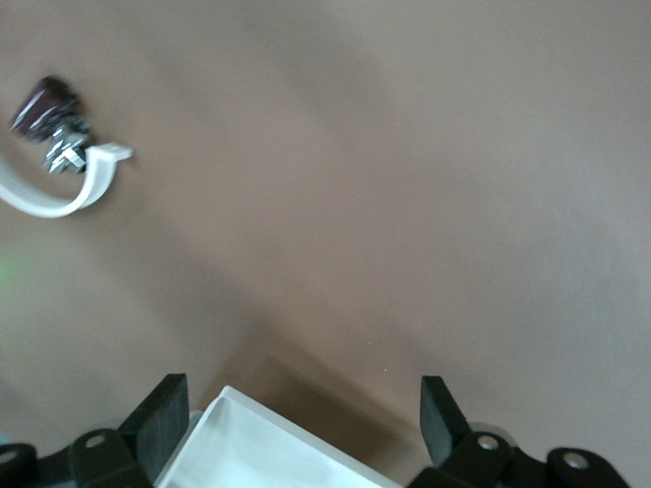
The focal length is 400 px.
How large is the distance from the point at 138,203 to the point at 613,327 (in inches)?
17.53

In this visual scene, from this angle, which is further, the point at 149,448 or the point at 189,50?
the point at 189,50

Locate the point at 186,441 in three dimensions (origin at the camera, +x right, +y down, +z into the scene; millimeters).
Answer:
(-151, 205, 415)

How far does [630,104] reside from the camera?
258 mm

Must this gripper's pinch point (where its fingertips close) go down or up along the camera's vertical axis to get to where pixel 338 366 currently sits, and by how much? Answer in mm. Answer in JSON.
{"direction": "down", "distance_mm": 63}

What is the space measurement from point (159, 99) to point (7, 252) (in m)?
0.30

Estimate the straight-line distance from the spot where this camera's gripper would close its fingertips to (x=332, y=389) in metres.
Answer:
0.29

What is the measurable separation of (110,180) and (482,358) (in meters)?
0.40

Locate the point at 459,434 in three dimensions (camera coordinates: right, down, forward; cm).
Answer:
(3.8, 5.4, 11.4)

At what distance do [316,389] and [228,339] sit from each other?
11.4 cm

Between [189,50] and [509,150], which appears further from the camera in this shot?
[189,50]

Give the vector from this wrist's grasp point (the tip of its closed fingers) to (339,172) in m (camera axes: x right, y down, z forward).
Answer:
(0.019, -0.125, 0.162)

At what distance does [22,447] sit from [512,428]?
416 millimetres

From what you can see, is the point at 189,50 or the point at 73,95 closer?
the point at 189,50

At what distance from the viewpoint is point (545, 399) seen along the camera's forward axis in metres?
0.37

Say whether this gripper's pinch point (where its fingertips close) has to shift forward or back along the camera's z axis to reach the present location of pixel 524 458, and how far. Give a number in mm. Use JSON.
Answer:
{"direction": "back", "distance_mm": 58}

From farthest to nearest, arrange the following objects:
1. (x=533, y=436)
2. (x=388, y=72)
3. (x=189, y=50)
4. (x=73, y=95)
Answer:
(x=533, y=436)
(x=73, y=95)
(x=189, y=50)
(x=388, y=72)

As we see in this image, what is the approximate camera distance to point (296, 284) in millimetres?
385

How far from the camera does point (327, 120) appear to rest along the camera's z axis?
0.31 m

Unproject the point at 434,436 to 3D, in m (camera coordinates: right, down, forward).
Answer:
(0.035, 0.063, 0.130)

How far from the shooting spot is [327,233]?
353 mm

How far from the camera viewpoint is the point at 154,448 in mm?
124

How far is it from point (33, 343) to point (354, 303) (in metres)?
0.46

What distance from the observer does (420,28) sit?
0.880 feet

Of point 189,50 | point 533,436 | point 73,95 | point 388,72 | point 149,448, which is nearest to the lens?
point 149,448

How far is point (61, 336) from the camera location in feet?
1.67

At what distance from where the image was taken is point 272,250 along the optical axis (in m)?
0.37
